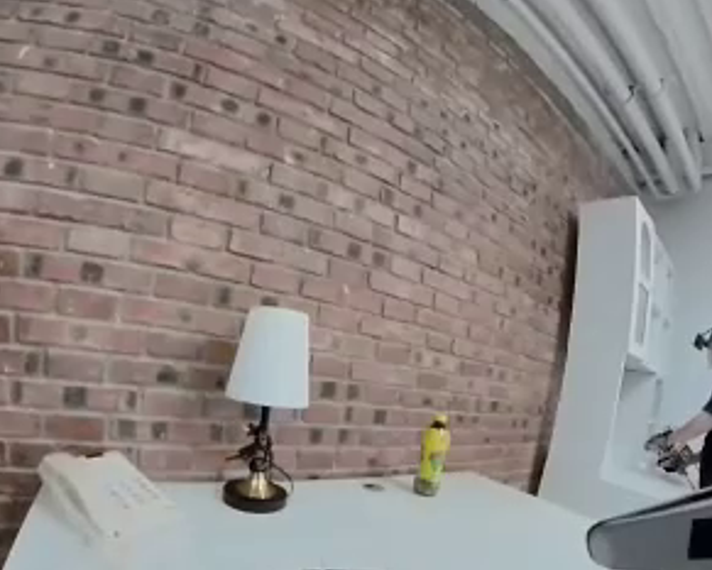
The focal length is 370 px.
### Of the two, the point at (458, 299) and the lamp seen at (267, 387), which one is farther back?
point at (458, 299)

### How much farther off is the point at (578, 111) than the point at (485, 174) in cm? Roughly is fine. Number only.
66

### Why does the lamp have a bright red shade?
The lamp's shade is actually white, not red.

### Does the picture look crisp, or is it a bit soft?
A bit soft and blurry

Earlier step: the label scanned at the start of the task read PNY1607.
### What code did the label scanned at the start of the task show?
The scanned label read PNY1607.

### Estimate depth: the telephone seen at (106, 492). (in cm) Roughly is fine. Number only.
41

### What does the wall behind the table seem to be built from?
Brick

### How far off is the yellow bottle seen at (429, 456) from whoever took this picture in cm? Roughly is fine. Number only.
83

